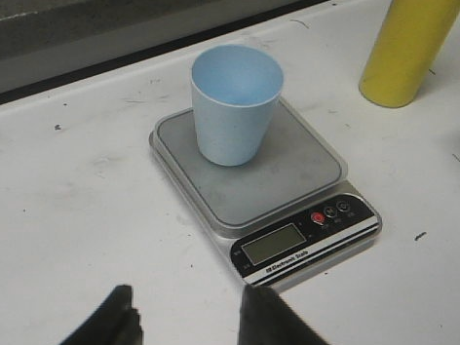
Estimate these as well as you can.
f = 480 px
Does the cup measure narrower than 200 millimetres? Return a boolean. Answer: true
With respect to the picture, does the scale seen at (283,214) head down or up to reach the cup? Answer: up
